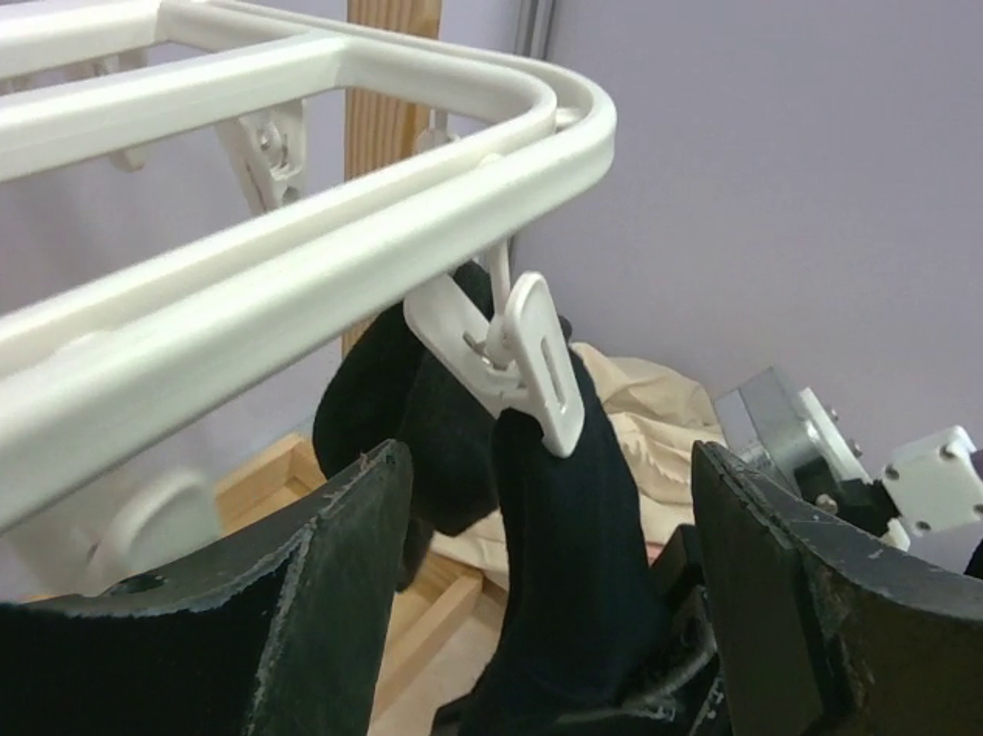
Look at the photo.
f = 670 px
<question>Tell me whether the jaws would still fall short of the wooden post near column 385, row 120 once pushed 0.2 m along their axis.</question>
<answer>yes</answer>
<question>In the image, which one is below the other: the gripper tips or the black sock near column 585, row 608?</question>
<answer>the black sock near column 585, row 608</answer>
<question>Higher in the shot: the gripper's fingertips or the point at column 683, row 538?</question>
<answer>the gripper's fingertips</answer>
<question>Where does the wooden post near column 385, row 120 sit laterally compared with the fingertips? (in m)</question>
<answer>left by 0.085 m</answer>
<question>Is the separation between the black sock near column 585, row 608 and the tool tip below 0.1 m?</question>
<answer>yes</answer>
